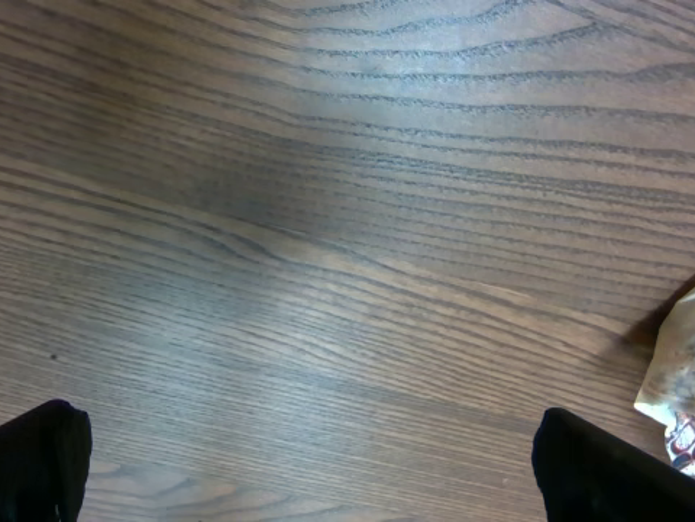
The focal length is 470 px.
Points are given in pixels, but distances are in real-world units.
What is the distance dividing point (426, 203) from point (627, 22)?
106 millimetres

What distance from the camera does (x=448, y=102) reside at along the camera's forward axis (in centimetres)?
20.2

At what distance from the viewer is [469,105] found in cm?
20.4

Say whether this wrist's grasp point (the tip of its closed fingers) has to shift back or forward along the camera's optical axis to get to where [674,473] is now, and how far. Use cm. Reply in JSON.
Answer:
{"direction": "back", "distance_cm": 2.4}

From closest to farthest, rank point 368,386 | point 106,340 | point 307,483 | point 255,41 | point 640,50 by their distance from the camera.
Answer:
1. point 255,41
2. point 640,50
3. point 106,340
4. point 368,386
5. point 307,483

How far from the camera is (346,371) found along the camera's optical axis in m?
0.251

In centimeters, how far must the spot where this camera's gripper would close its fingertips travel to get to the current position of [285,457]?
19.5

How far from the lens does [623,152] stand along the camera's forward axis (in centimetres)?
22.1

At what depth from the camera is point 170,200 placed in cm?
20.3

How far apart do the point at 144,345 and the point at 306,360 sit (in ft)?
0.273

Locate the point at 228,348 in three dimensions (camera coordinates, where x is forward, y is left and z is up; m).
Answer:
(0.237, 0.061, -0.045)

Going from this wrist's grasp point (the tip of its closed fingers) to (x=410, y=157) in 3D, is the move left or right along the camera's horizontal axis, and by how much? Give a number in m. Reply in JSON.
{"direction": "right", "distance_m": 0.036}

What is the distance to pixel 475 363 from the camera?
0.259m

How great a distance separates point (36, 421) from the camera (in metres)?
0.078

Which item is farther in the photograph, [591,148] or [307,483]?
[307,483]

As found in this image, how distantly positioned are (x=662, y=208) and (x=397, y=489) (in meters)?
0.211

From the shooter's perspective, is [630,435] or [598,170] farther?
[630,435]

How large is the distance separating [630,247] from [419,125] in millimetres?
125

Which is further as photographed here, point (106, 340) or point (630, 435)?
point (630, 435)

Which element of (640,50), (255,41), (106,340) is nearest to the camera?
(255,41)

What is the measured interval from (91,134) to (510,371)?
23.8cm

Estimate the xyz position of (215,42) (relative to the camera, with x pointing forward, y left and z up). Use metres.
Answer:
(0.181, 0.052, 0.086)

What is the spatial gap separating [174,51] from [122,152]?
4.7 centimetres

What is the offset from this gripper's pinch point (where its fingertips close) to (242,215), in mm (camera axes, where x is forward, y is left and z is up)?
(115, 39, 54)

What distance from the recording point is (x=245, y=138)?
19.7 cm

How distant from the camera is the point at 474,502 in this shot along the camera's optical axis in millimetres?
304

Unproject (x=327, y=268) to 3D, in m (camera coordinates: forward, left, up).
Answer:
(0.226, 0.010, -0.004)
